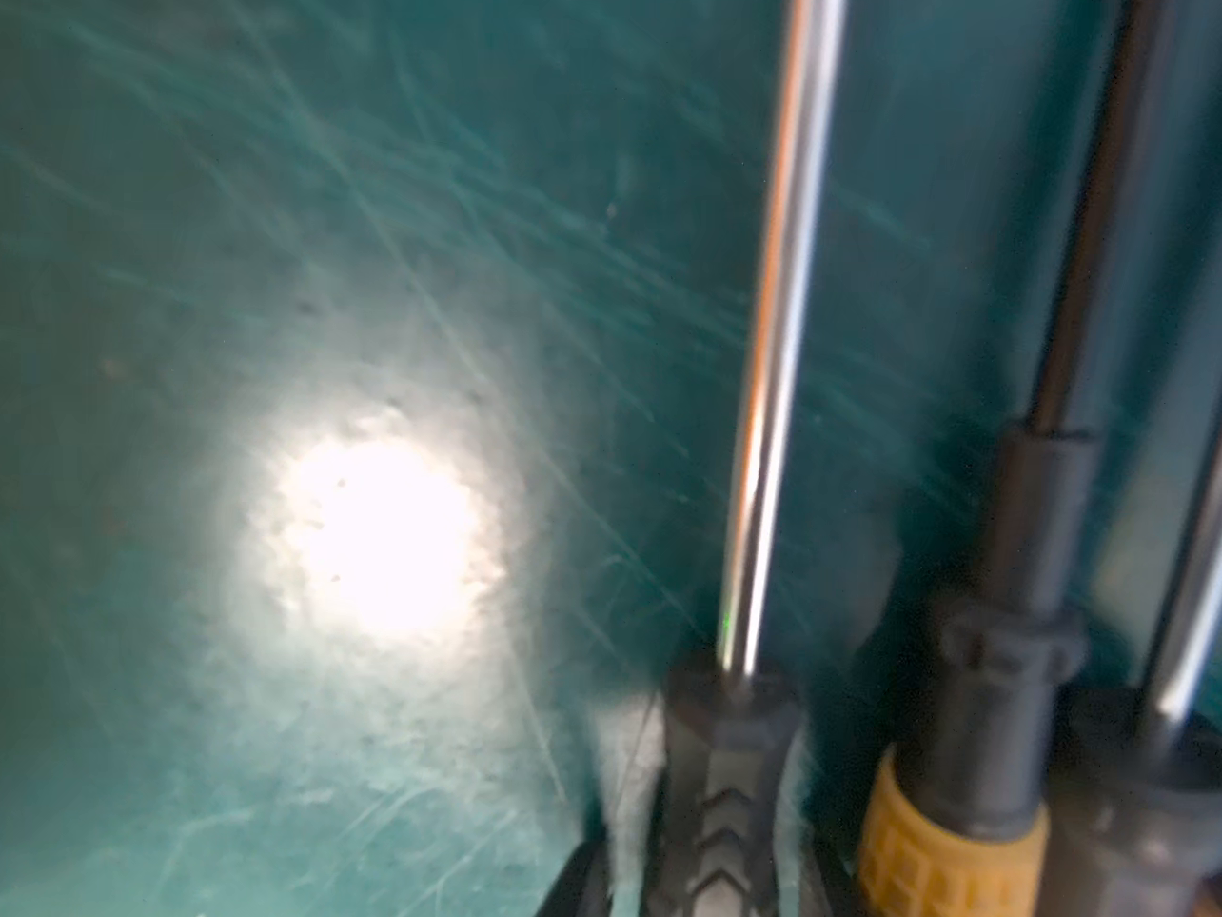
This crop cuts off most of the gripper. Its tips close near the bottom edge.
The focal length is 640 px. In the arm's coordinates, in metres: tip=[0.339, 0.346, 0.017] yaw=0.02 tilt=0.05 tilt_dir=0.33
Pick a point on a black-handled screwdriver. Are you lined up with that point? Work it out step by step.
Black-handled screwdriver: at (712, 827)
Spot straight below the gripper: (689, 910)
Offset right in the image ≈ 0.002 m
Offset up in the image ≈ 0.027 m
Image right, in the arm's axes = (cos(yaw), sin(yaw)) = (cos(0.02), sin(0.02)) = (1.000, 0.020)
Image up, in the arm's axes = (-sin(yaw), cos(yaw)) = (-0.020, 1.000)
Move = offset right · image right + offset up · image up = 0.002 · (1.000, 0.020) + 0.027 · (-0.020, 1.000) = (0.001, 0.027) m
Target = tip + move = (0.339, 0.346) + (0.001, 0.027) = (0.340, 0.373) m
Length of the move = √(0.001² + 0.027²) = 0.027 m
Lined up (within 0.02 m)? 0.027 ≥ 0.02, so no
